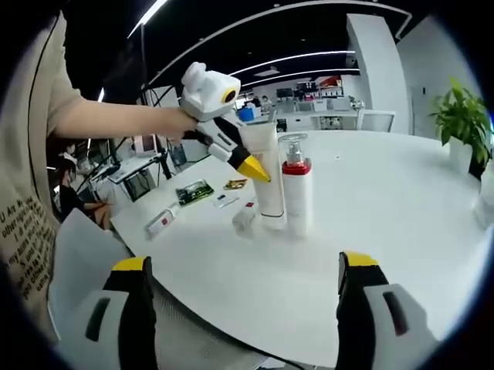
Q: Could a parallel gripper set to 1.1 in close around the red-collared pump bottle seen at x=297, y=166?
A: no
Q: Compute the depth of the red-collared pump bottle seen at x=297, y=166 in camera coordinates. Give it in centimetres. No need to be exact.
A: 21 cm
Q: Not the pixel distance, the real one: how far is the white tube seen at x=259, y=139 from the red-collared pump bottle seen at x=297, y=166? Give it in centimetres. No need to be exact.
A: 7 cm
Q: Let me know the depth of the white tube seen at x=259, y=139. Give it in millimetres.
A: 232 mm
